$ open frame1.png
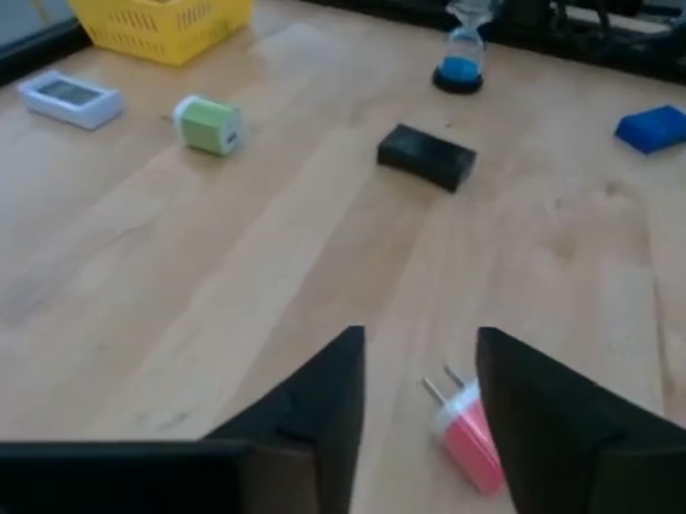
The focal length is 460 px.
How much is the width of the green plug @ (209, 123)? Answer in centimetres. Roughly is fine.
4
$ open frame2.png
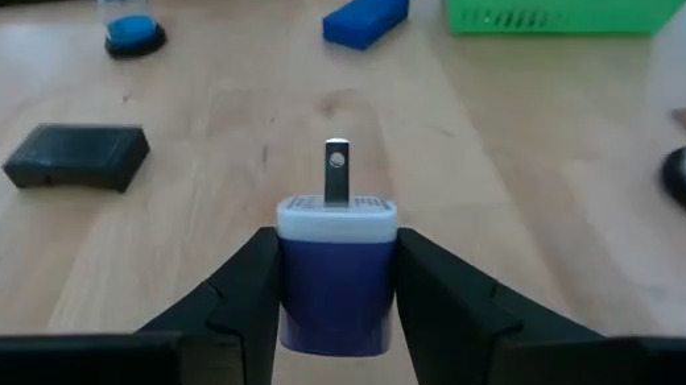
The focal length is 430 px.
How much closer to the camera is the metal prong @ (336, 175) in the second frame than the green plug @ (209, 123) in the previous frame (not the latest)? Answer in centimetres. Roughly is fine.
20
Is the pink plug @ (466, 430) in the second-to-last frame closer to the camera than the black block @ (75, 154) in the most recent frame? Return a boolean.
True
